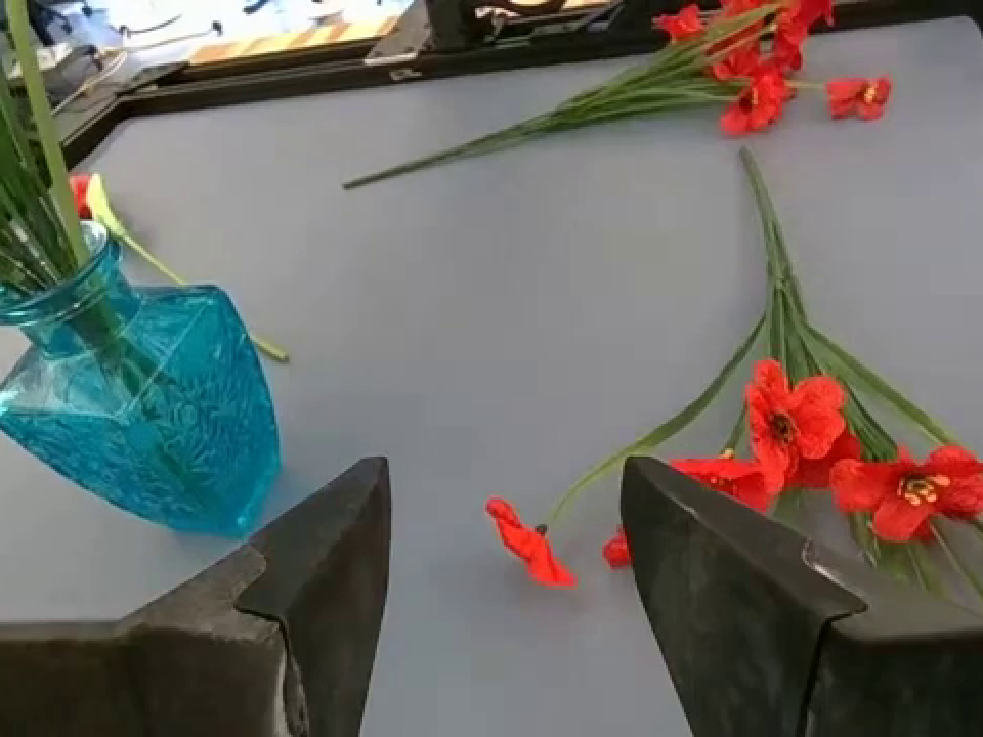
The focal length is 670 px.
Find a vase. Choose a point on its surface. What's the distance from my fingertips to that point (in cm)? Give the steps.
Where the fingertips would meet: at (506, 491), depth: about 11.0 cm
Vase: at (142, 420), depth: about 20.9 cm
Ahead = object depth - fingertip depth = 20.9 - 11.0 = 9.9 cm
Right of the fingertips: about -10.6 cm
Down from the fingertips: about -0.5 cm
Distance = sqrt(ahead^2 + right^2 + down^2) = sqrt(9.9^2 + (-10.6)^2 + (-0.5)^2) = 14.5 cm
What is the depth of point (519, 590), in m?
0.234
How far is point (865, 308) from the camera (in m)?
0.283
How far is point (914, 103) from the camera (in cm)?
38.1
